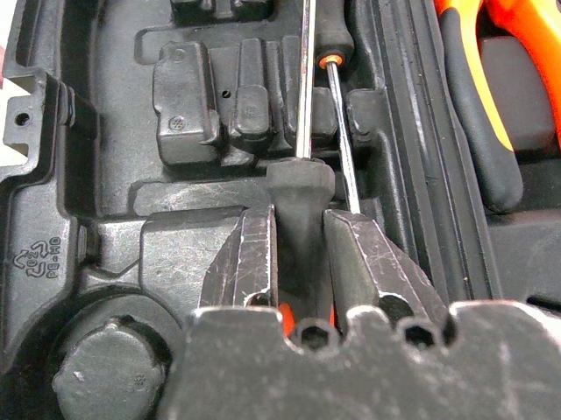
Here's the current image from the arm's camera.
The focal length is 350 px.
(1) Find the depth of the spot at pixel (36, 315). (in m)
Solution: 0.110
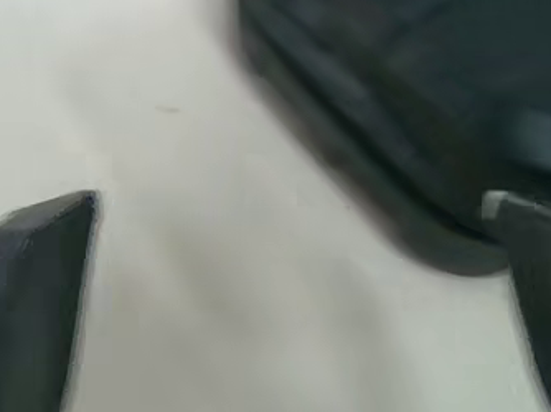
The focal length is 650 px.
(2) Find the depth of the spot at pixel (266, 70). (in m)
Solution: 0.216
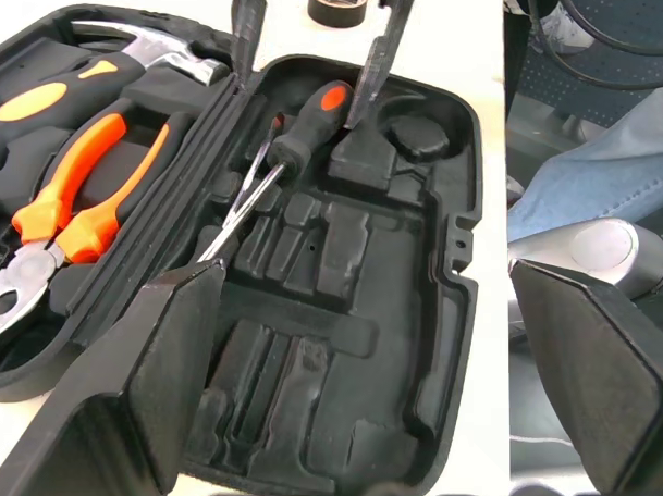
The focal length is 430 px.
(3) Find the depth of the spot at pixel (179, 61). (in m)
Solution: 0.266
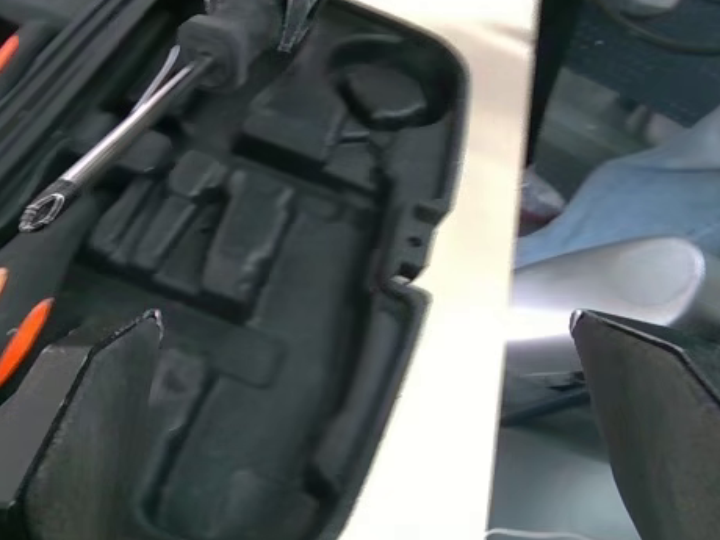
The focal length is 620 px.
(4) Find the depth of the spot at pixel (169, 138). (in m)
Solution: 0.233
